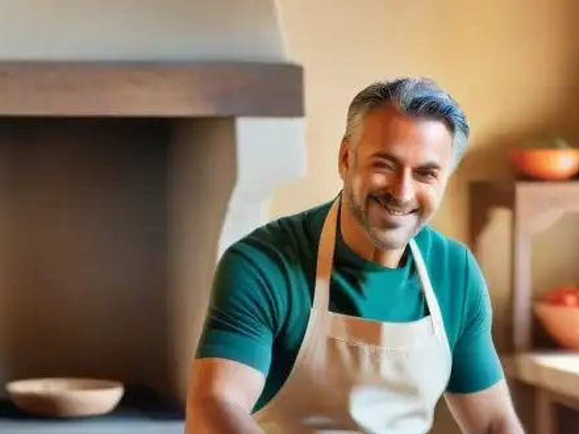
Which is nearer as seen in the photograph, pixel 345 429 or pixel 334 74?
pixel 345 429

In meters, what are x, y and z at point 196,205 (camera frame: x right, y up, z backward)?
(-0.24, 0.03, -4.07)

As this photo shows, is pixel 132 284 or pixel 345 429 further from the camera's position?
pixel 132 284

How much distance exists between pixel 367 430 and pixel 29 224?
2066 mm

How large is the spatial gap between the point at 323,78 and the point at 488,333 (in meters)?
2.10

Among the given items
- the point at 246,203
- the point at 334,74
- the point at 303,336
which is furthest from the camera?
the point at 334,74

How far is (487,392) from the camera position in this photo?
8.12 feet

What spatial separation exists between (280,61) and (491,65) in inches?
38.0

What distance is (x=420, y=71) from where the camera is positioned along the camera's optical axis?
454 centimetres

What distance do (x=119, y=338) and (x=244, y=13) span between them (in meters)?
1.06

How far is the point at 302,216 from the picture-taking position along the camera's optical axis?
2.48m

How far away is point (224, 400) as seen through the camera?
7.27 ft

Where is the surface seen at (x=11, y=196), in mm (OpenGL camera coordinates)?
(-783, 58, -4321)

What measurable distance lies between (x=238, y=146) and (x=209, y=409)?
1594 millimetres

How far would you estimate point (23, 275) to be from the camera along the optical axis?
4334 mm

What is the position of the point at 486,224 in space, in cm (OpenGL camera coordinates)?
(56, -2, -448)

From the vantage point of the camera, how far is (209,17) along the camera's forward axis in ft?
12.7

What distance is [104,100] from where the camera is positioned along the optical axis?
144 inches

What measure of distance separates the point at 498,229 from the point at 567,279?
0.91 feet

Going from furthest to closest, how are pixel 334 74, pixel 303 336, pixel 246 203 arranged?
pixel 334 74 > pixel 246 203 > pixel 303 336

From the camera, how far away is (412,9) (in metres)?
4.52

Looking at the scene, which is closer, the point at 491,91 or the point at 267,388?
the point at 267,388

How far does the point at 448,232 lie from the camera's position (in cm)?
453
